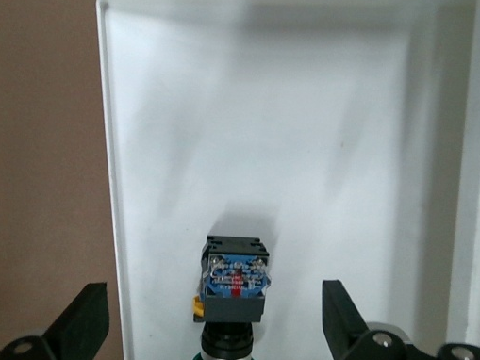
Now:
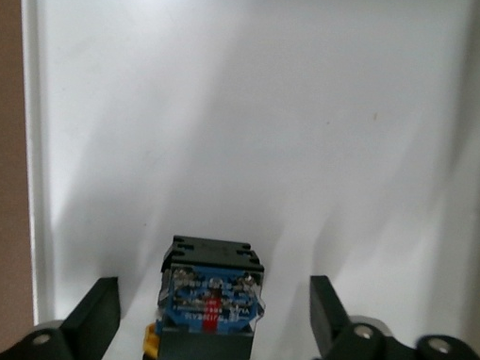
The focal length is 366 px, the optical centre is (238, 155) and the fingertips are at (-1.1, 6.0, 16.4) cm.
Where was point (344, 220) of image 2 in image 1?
[325, 217]
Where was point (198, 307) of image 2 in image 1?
[228, 281]
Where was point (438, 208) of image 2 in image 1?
[392, 205]
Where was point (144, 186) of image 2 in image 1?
[185, 204]
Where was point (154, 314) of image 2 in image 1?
[198, 287]
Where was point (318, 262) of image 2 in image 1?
[308, 247]
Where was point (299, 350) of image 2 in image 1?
[296, 307]
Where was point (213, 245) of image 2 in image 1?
[234, 240]
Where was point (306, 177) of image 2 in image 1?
[296, 190]
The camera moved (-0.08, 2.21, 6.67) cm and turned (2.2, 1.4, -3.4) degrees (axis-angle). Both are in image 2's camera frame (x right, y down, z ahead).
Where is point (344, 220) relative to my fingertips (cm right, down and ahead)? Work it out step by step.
Same point in image 1: (325, 217)
Lens distortion: small
With the camera's turn undone = (325, 217) rotated by (-2.2, -1.4, 3.4) degrees = (312, 236)
Disparity in x = 312 - 344 = -32 px
Pixels from centre = 312 - 238 = 74 px
Depth = (focal length * move right - pixels from centre * move ahead) / disparity = (366 * (-0.08) - 74 * 6.67) / (-32) = (-29.28 - 493.58) / (-32) = -522.86 / (-32) = 16.3 cm
Right of the camera = (x - centre x) * depth / focal length = (344 - 238) * 16.3 / 366 = 4.7 cm
Down from the camera = (y - centre y) * depth / focal length = (220 - 155) * 16.3 / 366 = 2.9 cm
From the fingertips = (right, down, depth) - fingertips = (4.7, 2.9, 16.3) - (-1.1, 6.0, 16.4) = (5.8, -3.1, -0.1) cm
If I closed now, would that point be between the fingertips? no
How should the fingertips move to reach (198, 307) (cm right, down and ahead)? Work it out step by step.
Same point in image 1: (228, 281)
Lens distortion: small
With the camera's turn undone = (228, 281) rotated by (-2.2, -1.4, 3.4) degrees = (211, 296)
Disparity in x = 211 - 198 = 13 px
Pixels from centre = 211 - 238 = -27 px
Depth = (focal length * move right - pixels from centre * move ahead) / disparity = (366 * (-0.08) - (-27) * 6.67) / 13 = (-29.28 - (-180.09)) / 13 = 150.81 / 13 = 11.6 cm
Right of the camera = (x - centre x) * depth / focal length = (198 - 238) * 11.6 / 366 = -1.3 cm
Down from the camera = (y - centre y) * depth / focal length = (307 - 155) * 11.6 / 366 = 4.8 cm
From the fingertips = (right, down, depth) - fingertips = (-1.3, 4.8, 11.6) - (-1.1, 6.0, 16.4) = (-0.2, -1.2, -4.8) cm
If I closed now, would that point be between the fingertips? maybe
